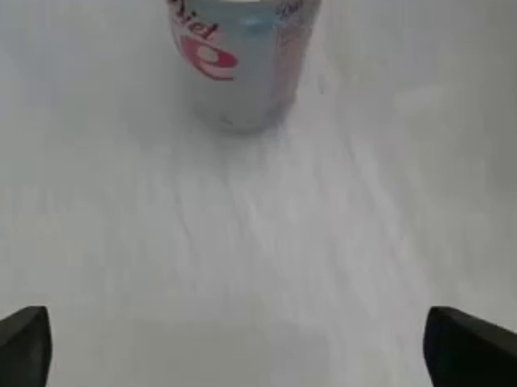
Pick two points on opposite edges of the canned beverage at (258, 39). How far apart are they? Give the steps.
Physical span ≈ 5.7 cm
Edge pixels: (174, 39), (308, 39)
Span in pixels = 308 − 174 = 134 px
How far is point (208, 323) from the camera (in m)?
0.302
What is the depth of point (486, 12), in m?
0.312
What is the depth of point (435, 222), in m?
0.298
